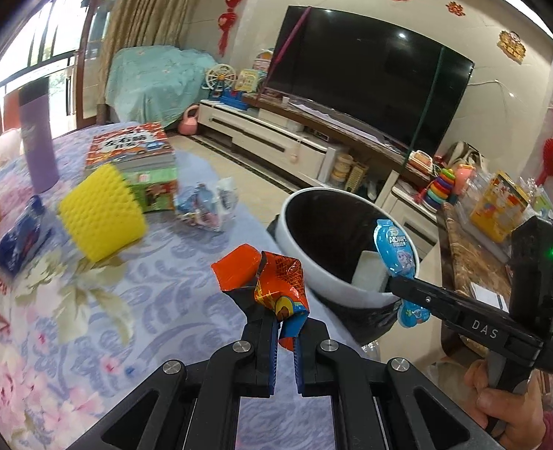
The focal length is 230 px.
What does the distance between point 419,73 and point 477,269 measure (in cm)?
99.5

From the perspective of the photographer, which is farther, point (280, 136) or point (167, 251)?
point (280, 136)

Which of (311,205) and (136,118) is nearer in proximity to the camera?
(311,205)

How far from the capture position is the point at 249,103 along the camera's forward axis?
132.1 cm

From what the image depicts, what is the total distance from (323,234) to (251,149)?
1.20 m

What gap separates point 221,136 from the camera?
1570mm

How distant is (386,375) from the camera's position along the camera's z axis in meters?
0.06

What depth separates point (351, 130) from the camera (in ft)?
3.65

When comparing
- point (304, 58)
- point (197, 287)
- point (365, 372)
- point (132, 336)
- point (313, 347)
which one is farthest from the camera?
point (304, 58)

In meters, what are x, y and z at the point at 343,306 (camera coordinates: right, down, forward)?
(0.063, 0.077, 0.200)

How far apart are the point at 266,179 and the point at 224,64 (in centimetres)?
105.2

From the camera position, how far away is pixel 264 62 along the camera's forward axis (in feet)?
4.57

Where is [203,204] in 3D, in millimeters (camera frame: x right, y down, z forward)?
(-71, -21, 216)

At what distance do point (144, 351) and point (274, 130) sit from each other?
4.277 ft

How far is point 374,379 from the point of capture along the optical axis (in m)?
0.06

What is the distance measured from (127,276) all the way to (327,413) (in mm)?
210

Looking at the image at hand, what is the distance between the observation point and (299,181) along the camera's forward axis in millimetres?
1331

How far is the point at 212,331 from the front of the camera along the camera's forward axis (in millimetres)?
164

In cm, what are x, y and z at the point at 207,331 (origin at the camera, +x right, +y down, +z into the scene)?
(-5.7, 8.4, 16.4)

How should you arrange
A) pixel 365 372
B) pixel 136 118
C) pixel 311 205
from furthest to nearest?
1. pixel 136 118
2. pixel 311 205
3. pixel 365 372

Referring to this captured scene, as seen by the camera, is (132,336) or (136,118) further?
(136,118)

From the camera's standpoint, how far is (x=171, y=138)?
156.4 centimetres

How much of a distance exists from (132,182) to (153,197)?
3.3 centimetres
